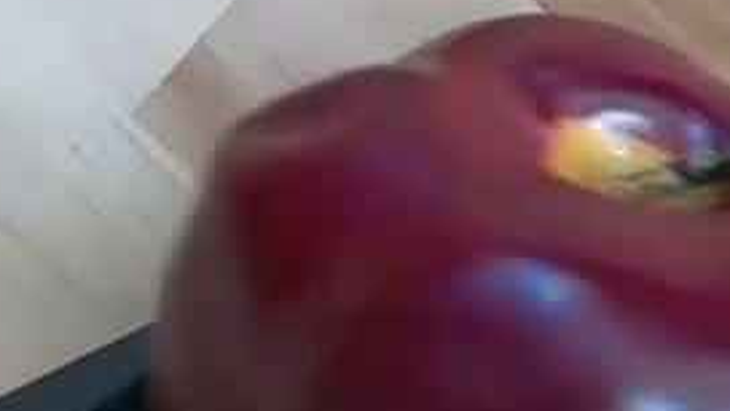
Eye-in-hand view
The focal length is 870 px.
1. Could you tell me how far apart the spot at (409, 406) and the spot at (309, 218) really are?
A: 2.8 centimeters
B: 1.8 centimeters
B: 1.8 centimeters
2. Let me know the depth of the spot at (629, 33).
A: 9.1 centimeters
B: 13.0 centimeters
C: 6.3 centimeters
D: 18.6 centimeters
A: 9.1 centimeters
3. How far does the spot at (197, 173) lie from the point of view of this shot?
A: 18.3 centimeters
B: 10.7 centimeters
B: 10.7 centimeters
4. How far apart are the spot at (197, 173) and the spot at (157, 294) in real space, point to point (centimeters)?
1.6 centimeters.
